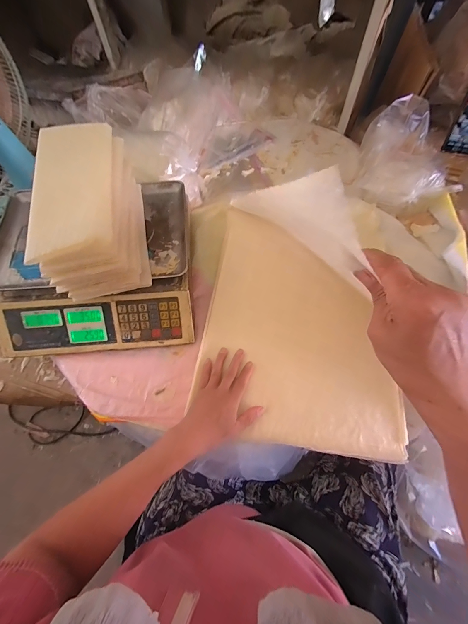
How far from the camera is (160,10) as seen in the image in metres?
0.99

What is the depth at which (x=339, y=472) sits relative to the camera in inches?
18.80

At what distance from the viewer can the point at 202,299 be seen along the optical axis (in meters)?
0.55

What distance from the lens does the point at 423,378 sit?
18.8cm

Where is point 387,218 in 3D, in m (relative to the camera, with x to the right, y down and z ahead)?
(0.344, -0.210, 0.593)

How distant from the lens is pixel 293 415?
418 mm

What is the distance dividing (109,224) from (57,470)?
3.068ft

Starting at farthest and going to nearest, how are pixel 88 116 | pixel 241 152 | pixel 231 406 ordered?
pixel 241 152
pixel 88 116
pixel 231 406

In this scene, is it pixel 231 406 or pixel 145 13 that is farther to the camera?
pixel 145 13

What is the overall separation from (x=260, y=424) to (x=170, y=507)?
221 mm

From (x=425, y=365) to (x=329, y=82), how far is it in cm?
97.9

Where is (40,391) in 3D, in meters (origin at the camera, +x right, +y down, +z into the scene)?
(-0.383, 0.157, 0.525)

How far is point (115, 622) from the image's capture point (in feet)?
0.50

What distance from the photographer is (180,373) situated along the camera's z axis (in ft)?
1.54

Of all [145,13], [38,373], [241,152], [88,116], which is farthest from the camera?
[145,13]

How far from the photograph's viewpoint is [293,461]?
47.2cm

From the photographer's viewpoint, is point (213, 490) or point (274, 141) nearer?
point (213, 490)

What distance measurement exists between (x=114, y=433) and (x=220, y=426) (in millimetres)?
733

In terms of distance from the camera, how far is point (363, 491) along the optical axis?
44.6 cm

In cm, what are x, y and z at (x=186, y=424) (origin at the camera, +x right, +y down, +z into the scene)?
(-6.8, 16.2, 38.1)

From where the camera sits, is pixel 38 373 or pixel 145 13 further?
pixel 145 13

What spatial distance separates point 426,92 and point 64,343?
1.03m

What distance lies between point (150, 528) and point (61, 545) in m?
0.21
